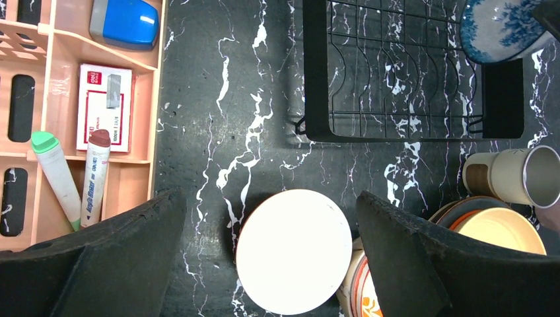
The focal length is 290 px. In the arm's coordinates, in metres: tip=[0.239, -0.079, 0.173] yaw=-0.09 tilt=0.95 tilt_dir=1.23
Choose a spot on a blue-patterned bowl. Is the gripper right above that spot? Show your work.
Blue-patterned bowl: at (502, 33)
Spot straight below the gripper: (220, 182)
Offset right in the image ~ 0.270 m
Offset up in the image ~ 0.157 m
Image right, in the arm's axes = (cos(yaw), sin(yaw)) = (cos(-0.09), sin(-0.09)) = (0.996, -0.090)
Image up, in the arm's axes = (-sin(yaw), cos(yaw)) = (0.090, 0.996)
Move = offset right * image right + offset up * image up = 0.270 * (0.996, -0.090) + 0.157 * (0.090, 0.996) = (0.283, 0.132) m
Target = tip + move = (0.239, -0.079) + (0.283, 0.132) = (0.522, 0.053) m
Distance to move = sqrt(0.283**2 + 0.132**2) = 0.312 m
Lined up (within 0.02 m)? 0.312 >= 0.02, so no
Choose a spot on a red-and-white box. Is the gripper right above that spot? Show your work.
Red-and-white box: at (105, 82)
Spot straight below the gripper: (220, 182)
Offset right in the image ~ -0.101 m
Offset up in the image ~ 0.083 m
Image right, in the arm's axes = (cos(yaw), sin(yaw)) = (cos(-0.09), sin(-0.09)) = (0.996, -0.090)
Image up, in the arm's axes = (-sin(yaw), cos(yaw)) = (0.090, 0.996)
Move = offset right * image right + offset up * image up = -0.101 * (0.996, -0.090) + 0.083 * (0.090, 0.996) = (-0.093, 0.092) m
Target = tip + move = (0.239, -0.079) + (-0.093, 0.092) = (0.146, 0.013) m
Distance to move = sqrt((-0.093)**2 + 0.092**2) = 0.131 m
Lined up (within 0.02 m)? 0.131 >= 0.02, so no
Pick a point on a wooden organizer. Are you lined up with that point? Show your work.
Wooden organizer: at (67, 49)
Spot straight below the gripper: (220, 182)
Offset right in the image ~ -0.120 m
Offset up in the image ~ 0.098 m
Image right, in the arm's axes = (cos(yaw), sin(yaw)) = (cos(-0.09), sin(-0.09)) = (0.996, -0.090)
Image up, in the arm's axes = (-sin(yaw), cos(yaw)) = (0.090, 0.996)
Move = offset right * image right + offset up * image up = -0.120 * (0.996, -0.090) + 0.098 * (0.090, 0.996) = (-0.111, 0.108) m
Target = tip + move = (0.239, -0.079) + (-0.111, 0.108) = (0.128, 0.029) m
Distance to move = sqrt((-0.111)**2 + 0.108**2) = 0.155 m
Lined up (within 0.02 m)? 0.155 >= 0.02, so no
